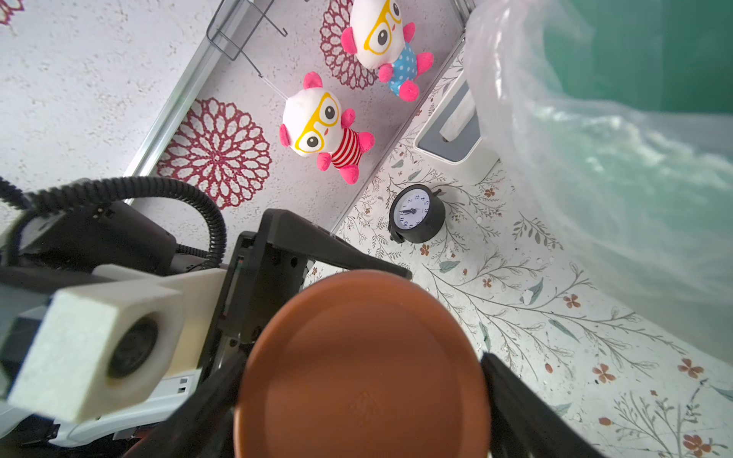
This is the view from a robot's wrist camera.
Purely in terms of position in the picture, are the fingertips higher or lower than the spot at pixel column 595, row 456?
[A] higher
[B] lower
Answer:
A
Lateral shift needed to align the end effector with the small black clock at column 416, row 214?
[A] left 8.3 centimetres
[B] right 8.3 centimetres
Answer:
B
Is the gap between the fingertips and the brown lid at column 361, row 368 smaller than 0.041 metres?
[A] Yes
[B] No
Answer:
A
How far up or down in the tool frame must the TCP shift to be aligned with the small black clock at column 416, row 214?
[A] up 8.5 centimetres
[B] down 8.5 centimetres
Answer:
B
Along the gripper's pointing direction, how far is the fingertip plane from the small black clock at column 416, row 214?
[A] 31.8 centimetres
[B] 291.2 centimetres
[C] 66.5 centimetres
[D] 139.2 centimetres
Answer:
A
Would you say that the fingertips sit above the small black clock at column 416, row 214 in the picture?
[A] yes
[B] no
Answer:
B
